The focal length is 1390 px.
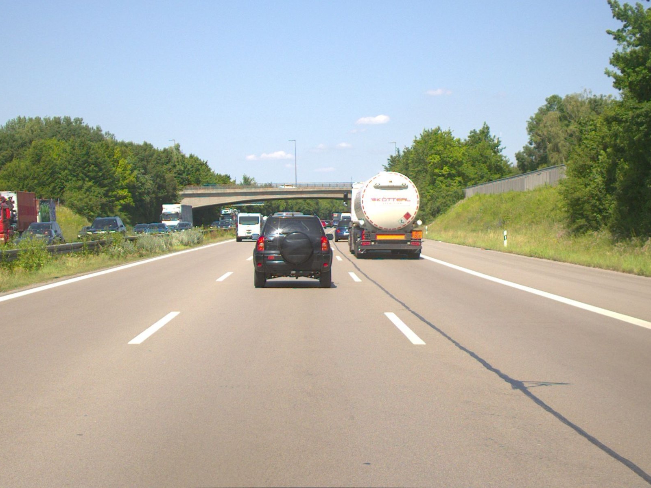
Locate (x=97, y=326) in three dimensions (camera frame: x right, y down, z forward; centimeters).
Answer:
(-320, 115, 1954)

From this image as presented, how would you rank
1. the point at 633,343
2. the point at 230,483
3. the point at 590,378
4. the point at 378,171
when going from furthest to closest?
the point at 378,171 > the point at 633,343 > the point at 590,378 > the point at 230,483

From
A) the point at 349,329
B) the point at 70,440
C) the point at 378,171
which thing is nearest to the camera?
the point at 70,440

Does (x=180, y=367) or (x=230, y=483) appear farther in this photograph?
(x=180, y=367)

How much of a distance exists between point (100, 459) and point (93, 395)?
10.8ft

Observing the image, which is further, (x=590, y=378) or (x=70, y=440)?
(x=590, y=378)

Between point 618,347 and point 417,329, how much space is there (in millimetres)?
3258

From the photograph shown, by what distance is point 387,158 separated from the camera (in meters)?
53.3

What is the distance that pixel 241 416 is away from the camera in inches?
424

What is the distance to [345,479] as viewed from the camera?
8.18 m

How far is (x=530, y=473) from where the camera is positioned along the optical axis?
8.54 meters

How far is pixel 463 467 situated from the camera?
28.5 ft

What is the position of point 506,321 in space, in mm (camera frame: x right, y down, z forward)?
(2756, 1165, 21316)

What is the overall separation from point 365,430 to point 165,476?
231 cm

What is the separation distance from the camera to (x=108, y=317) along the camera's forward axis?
21470 millimetres

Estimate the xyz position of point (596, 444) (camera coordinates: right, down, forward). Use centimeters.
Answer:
(187, 137, 963)

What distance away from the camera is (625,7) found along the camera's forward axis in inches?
2050

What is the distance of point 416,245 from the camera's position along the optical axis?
174 ft

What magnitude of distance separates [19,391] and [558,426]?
15.7 feet

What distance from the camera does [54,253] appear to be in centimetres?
3945

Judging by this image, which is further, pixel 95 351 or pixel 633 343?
pixel 633 343

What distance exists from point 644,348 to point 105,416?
8.21 metres

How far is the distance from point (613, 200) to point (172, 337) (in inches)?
1921
